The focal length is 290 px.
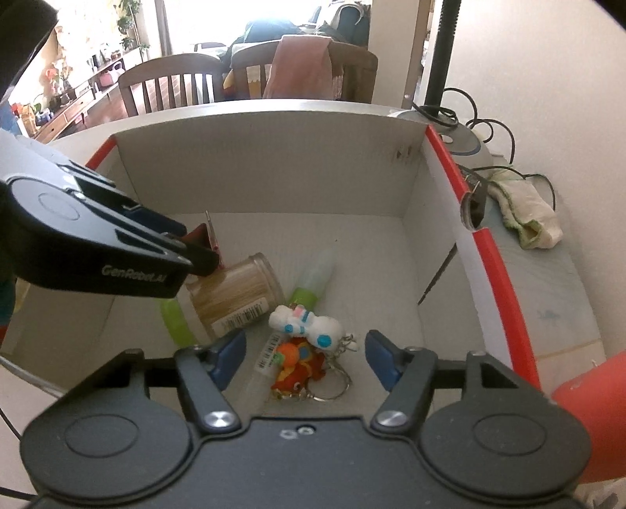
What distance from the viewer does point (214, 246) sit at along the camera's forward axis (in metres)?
0.20

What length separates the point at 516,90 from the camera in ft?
1.20

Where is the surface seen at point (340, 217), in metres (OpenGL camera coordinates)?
(0.032, 0.048, -0.277)

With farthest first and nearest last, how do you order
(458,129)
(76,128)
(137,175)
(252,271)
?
(76,128)
(458,129)
(137,175)
(252,271)

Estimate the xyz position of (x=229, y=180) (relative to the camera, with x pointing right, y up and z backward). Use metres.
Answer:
(-0.070, 0.078, -0.249)

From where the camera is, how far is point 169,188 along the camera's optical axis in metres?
0.25

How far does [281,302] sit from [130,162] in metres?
0.19

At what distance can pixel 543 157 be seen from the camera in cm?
34.0

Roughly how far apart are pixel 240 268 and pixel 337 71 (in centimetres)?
84.2

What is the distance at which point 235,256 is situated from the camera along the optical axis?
25.0 cm

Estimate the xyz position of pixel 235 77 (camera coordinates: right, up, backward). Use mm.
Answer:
(-220, 583, -741)

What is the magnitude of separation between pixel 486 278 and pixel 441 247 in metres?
0.06

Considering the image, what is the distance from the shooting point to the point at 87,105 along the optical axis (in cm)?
212.0

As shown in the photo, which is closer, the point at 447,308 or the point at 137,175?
the point at 447,308

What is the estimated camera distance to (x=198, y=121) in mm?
201

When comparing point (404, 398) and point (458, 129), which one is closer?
point (404, 398)

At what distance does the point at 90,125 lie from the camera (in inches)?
87.54

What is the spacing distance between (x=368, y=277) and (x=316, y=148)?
0.11 meters

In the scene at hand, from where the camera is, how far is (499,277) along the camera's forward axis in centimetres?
11.7

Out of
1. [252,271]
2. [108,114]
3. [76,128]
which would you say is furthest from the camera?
[108,114]

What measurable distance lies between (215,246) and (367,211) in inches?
5.84

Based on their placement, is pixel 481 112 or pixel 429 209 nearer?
pixel 429 209

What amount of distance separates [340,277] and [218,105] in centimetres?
40.5
